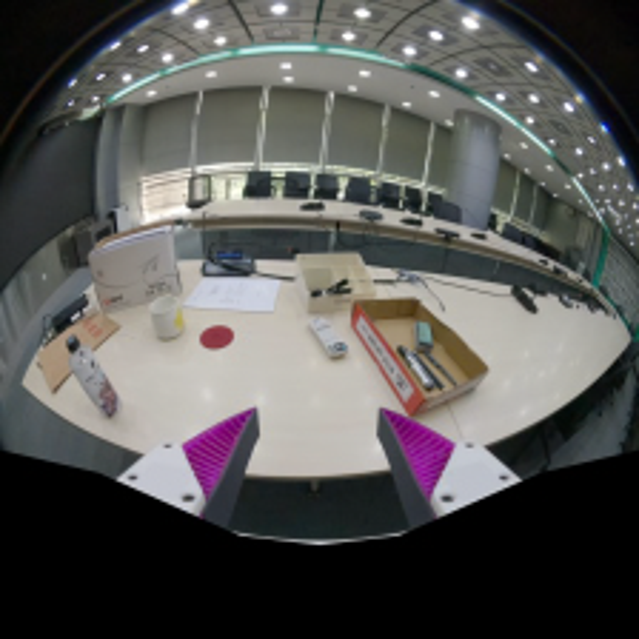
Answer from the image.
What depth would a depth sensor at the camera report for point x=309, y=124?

Approx. 4044 millimeters.

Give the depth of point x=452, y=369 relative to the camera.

Approx. 575 millimeters.

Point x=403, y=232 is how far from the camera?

Approx. 1997 millimeters.

